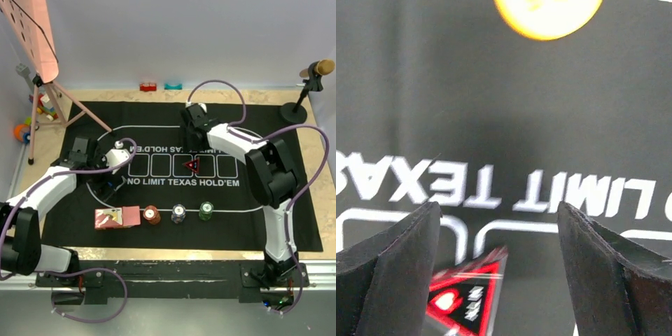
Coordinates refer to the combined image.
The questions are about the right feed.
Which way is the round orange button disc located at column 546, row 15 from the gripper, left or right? My answer: right.
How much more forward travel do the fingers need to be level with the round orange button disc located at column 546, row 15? Still 67 mm.
